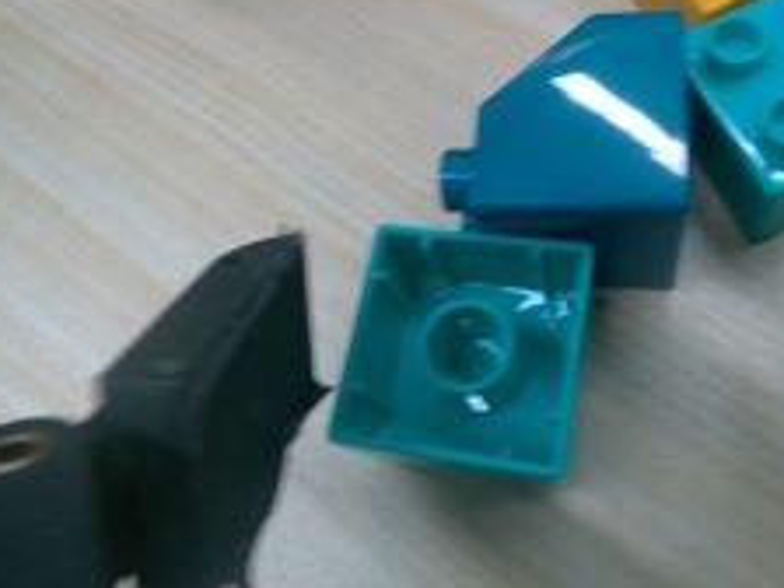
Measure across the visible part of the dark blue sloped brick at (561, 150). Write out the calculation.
Real size: about 3.2 cm
Opposite edges: (460, 150), (687, 150)
Apparent size = 687 - 460 = 227 px
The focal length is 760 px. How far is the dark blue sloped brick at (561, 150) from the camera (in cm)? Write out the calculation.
Distance from the camera = focal length * real size / apparent size = 760 * 3.2 / 227 = 10.7 cm
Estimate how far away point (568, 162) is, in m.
0.10
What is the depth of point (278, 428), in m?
0.08
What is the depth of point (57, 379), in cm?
13.6
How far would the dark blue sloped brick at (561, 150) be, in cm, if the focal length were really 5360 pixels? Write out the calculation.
Distance from the camera = focal length * real size / apparent size = 5360 * 3.2 / 227 = 75.6 cm
